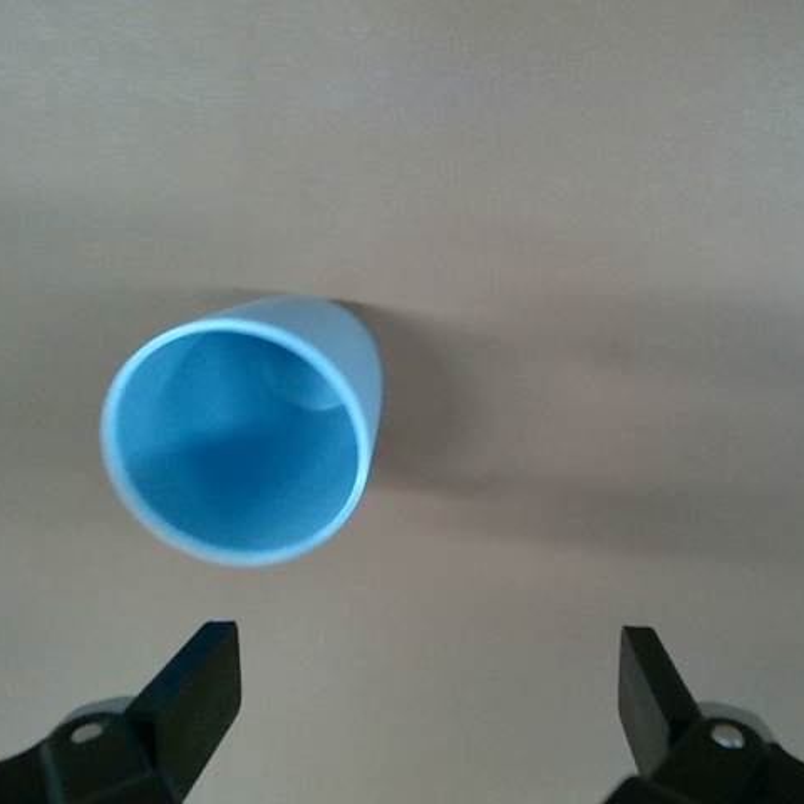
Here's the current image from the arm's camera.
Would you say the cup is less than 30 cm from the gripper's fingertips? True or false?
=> true
